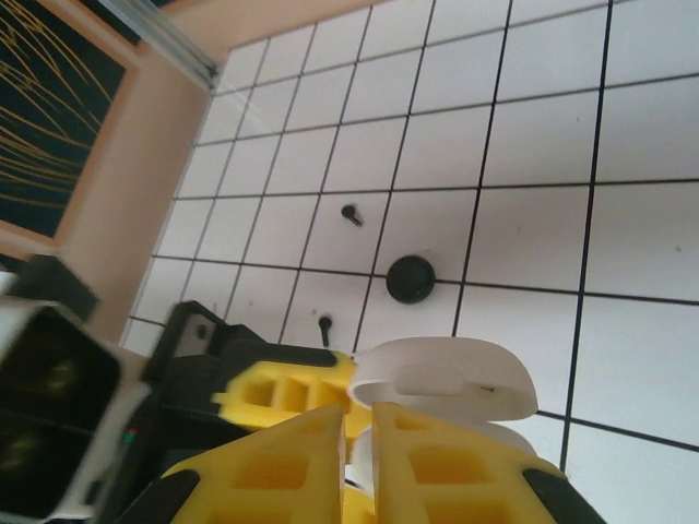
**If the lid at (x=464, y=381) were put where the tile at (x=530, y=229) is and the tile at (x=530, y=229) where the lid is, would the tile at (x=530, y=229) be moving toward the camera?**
yes

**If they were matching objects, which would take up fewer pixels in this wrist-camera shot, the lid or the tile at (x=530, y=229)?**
the tile

